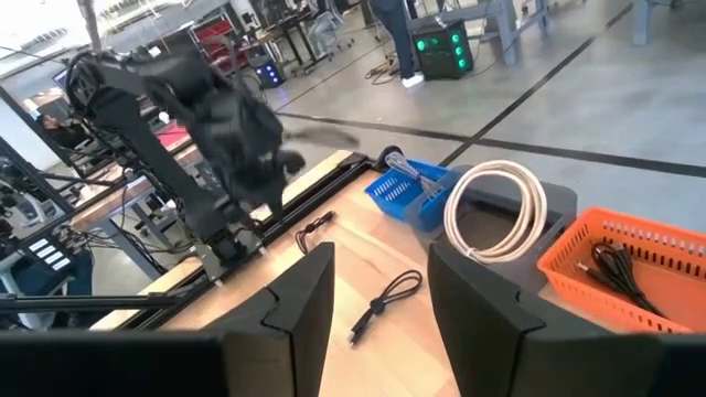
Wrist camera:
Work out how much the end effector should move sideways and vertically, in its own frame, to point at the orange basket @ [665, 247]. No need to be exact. Right: 320 mm, down: 126 mm
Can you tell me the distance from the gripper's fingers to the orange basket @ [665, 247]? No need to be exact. Approx. 417 mm
